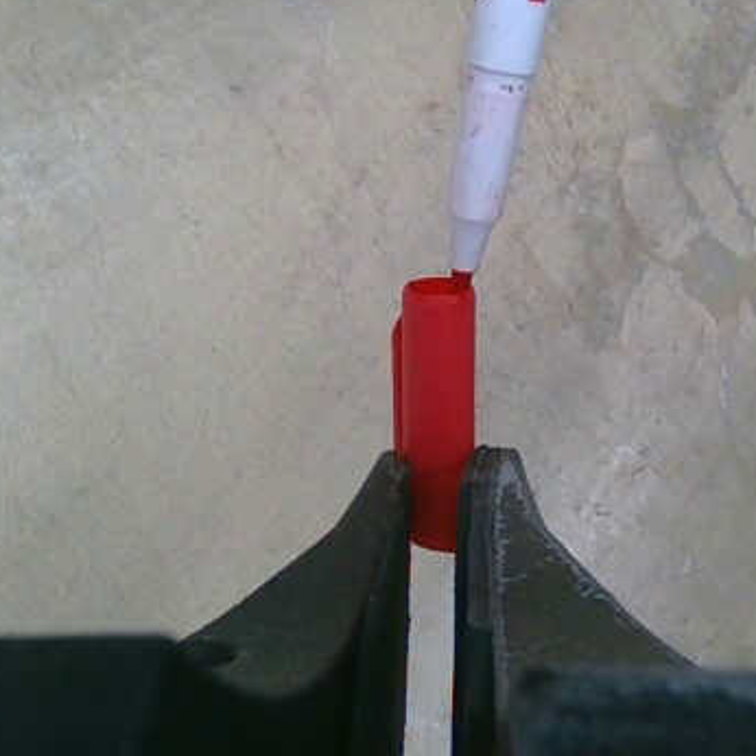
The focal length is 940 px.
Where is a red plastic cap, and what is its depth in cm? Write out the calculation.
Pixel: (435, 403)
Endpoints: (394, 412), (475, 412)
Span in the image = 475 - 394 = 81 px
Real span ≈ 1.2 cm
Depth = focal length × real span / span in the image = 940 × 1.2 / 81 = 13.9 cm
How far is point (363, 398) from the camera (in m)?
0.244
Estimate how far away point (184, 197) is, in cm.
24.2
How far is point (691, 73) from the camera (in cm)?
32.3
